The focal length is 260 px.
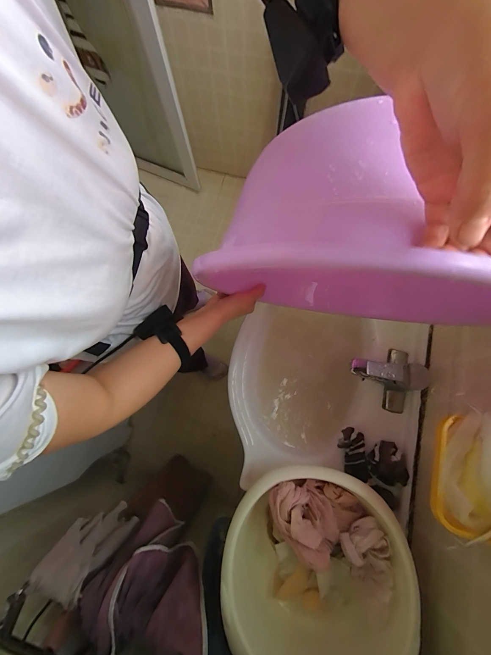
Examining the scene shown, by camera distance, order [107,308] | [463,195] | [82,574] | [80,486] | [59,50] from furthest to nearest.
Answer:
[80,486] → [82,574] → [107,308] → [59,50] → [463,195]

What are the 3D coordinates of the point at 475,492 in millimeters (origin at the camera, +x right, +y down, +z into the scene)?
(269, 193, 309)

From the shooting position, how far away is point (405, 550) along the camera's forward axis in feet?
1.291

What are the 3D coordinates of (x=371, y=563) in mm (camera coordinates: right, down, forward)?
(205, 383, 430)

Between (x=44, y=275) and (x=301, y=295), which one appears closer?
(x=44, y=275)

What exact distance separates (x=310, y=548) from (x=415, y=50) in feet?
1.834

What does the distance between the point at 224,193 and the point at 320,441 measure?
138.0 cm

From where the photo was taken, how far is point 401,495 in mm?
499

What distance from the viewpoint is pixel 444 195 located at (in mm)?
172

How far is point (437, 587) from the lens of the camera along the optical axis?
0.395m

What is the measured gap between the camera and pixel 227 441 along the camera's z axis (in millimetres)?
1180

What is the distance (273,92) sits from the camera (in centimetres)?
110.0

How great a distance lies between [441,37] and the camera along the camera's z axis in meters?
0.128

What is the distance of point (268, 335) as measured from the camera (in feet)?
2.042

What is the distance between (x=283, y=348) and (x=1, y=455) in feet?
1.643

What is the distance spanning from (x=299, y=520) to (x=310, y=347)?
0.342 meters

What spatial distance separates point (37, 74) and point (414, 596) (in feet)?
2.300

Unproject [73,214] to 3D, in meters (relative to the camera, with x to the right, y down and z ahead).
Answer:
(-0.149, -0.098, 0.229)

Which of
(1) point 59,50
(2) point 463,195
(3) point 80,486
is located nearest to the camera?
(2) point 463,195

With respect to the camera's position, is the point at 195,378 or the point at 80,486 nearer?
the point at 80,486

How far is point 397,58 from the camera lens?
0.147 meters

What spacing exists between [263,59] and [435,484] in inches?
56.05

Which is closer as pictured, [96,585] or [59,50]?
[59,50]
